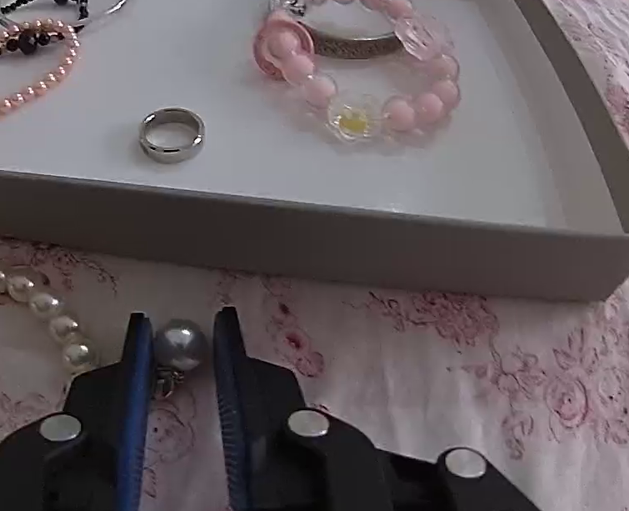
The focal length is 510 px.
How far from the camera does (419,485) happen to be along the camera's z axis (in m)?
0.079

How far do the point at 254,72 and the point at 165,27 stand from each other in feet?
0.161

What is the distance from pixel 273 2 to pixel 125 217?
12.8 cm

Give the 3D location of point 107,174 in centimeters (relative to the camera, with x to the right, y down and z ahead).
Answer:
(-6.5, -2.5, 15.2)

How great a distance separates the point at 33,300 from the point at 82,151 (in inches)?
2.33

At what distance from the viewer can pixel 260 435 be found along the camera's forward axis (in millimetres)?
83

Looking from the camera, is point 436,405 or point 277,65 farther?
point 277,65

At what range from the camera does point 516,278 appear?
137mm

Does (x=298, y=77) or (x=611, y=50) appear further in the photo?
(x=611, y=50)

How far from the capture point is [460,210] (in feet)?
0.536

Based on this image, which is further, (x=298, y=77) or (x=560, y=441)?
(x=298, y=77)

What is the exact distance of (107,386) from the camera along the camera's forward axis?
0.089 meters

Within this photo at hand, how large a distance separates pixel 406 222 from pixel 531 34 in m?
0.151

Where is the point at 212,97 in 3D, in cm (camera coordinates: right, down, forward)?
(-3.6, -5.7, 17.7)

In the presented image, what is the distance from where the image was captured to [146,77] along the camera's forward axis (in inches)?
7.07

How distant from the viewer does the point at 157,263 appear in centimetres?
13.8

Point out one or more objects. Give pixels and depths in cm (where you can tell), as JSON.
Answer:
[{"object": "black bead bracelet", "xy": [27, 44]}, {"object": "flowered cloth", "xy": [560, 450], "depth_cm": 12.5}, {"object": "shallow grey box", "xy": [185, 224], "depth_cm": 11.9}, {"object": "grey pearl earring", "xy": [181, 346], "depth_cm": 11.9}, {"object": "chunky pink bracelet", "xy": [360, 66]}, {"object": "silver ring", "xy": [174, 137]}]

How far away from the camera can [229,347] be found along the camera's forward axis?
106 millimetres
